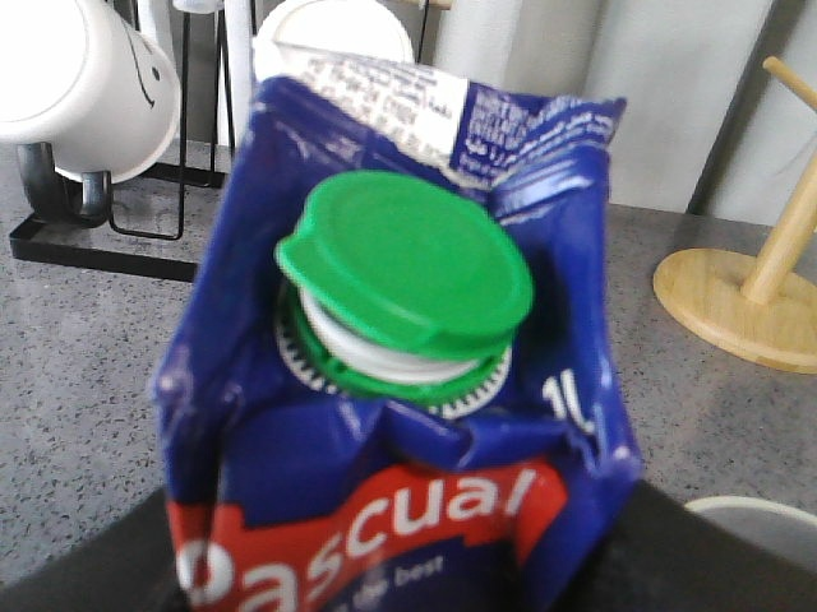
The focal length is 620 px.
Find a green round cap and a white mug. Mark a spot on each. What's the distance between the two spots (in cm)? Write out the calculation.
Green round cap: pixel (404, 258), depth ≈ 7.0 cm
White mug: pixel (92, 89), depth ≈ 28.4 cm
Offset in the image plane ≈ 16.4 cm
Depth offset = 28.4 − 7.0 = 21.4 cm
Total distance = √(offset in the image plane² + depth offset²) = √(16.4² + 21.4²) = 27.0 cm
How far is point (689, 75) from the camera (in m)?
0.488
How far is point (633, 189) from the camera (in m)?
0.554
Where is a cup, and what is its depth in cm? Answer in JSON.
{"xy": [764, 522], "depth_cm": 23.1}
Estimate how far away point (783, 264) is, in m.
0.424
